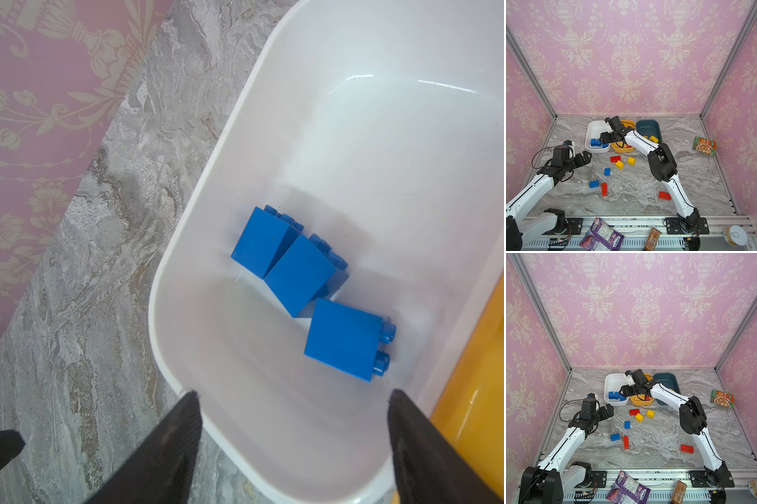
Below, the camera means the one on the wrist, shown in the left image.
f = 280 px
1. Across and up/down, how far is the white tub at 389,131 from where the TCP is pointing, in mm?
70 millimetres to the right and 65 millimetres up
2. If we only count the gripper's forward direction, how far is the white tub at 389,131 from the fingertips, in mm?
~147 millimetres
